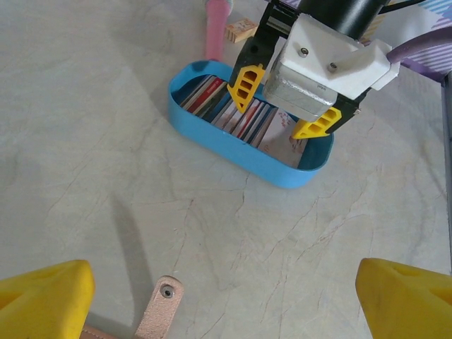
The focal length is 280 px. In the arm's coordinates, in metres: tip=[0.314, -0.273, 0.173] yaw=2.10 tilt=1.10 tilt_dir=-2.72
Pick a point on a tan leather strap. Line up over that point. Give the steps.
Tan leather strap: at (159, 311)
Going straight down, the gripper lands at: (183, 331)
Offset right in the image ≈ -0.020 m
Offset up in the image ≈ 0.012 m
Image right, in the arm's axes = (cos(yaw), sin(yaw)) = (cos(2.10), sin(2.10)) = (-0.505, 0.863)
Image up, in the arm's axes = (-sin(yaw), cos(yaw)) = (-0.863, -0.505)
Move = offset right × image right + offset up × image up = -0.020 × (-0.505, 0.863) + 0.012 × (-0.863, -0.505) = (0.000, -0.023) m
Goal = tip + move = (0.314, -0.273) + (0.000, -0.023) = (0.314, -0.296) m
Distance to move = √(0.000² + (-0.023)²) = 0.023 m
Lined up already (within 0.02 m)? 0.023 ≥ 0.02, so no
